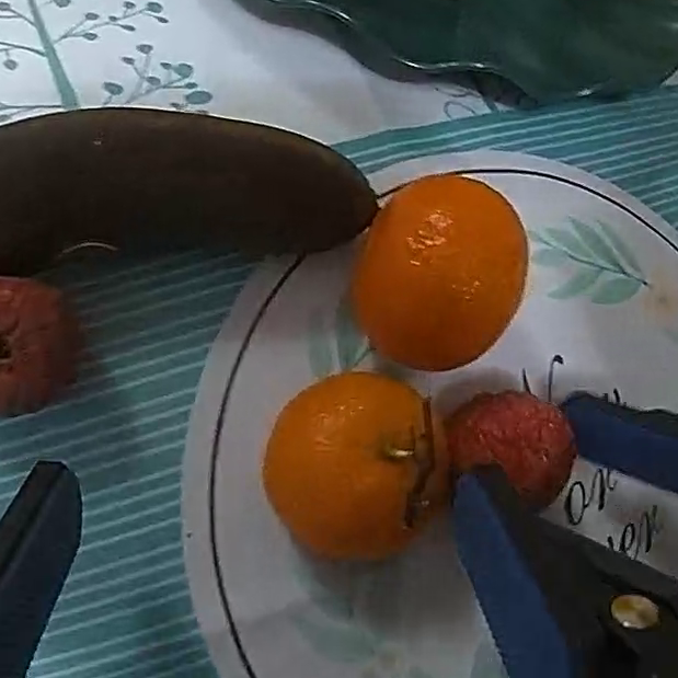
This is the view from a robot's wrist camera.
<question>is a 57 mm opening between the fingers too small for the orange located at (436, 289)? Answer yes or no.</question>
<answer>no</answer>
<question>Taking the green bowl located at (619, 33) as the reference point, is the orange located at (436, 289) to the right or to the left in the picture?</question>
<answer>left</answer>
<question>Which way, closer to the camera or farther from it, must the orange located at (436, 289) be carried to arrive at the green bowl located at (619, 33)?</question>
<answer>farther</answer>
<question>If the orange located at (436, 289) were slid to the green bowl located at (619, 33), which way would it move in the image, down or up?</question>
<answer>up</answer>
